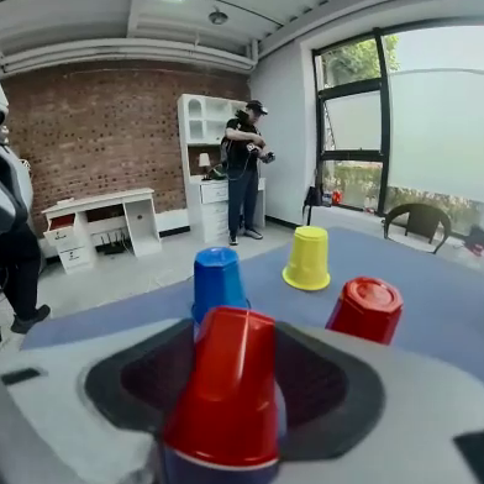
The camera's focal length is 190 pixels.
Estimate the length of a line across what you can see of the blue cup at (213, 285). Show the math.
Real size ≈ 5.1 cm
Endpoints: (194, 290), (241, 279)
Apparent size = √((241 − 194)² + (290 − 279)²) = 48 px
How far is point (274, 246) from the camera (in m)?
2.199
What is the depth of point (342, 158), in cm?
209.5
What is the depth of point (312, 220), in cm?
237.6
